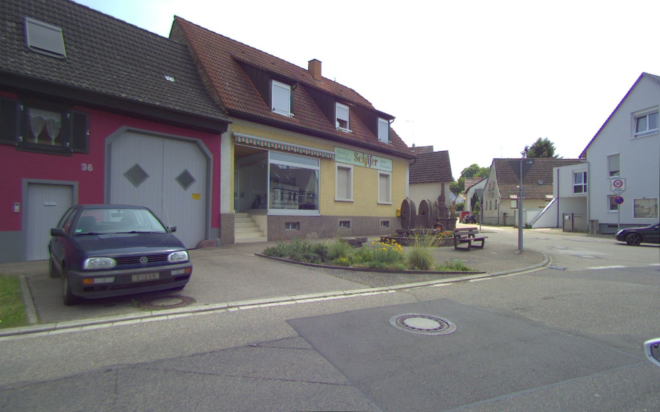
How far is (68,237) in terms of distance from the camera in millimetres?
5083

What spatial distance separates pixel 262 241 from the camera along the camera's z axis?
12.9 m

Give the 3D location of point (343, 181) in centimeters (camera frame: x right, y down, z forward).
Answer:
(58, -134, 1753)

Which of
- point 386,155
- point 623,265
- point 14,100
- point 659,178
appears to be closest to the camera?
point 14,100

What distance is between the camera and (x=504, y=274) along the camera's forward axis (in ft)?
25.5

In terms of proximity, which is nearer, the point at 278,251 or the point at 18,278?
the point at 18,278

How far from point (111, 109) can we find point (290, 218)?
7392 mm

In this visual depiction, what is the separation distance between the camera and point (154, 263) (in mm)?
5022

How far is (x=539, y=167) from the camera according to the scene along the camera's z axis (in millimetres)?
48574

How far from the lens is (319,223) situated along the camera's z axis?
627 inches

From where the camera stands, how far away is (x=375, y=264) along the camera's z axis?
8.01m

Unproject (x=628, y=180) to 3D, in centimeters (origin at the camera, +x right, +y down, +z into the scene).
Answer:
(2198, -205, 2517)

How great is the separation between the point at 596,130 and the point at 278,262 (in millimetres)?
30656

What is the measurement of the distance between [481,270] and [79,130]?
1119 cm

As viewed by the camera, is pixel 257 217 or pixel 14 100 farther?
pixel 257 217

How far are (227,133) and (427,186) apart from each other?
20.9 meters

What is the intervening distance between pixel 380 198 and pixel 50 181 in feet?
49.0

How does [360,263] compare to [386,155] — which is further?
[386,155]

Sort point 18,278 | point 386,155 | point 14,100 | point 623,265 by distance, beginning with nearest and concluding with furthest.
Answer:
point 18,278
point 14,100
point 623,265
point 386,155

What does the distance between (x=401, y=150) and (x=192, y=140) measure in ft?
40.1

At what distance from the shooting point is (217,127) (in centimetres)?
1186

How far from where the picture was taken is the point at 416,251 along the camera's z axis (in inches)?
335

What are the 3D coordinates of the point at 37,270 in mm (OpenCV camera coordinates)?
(-6181, 1250, 7098)
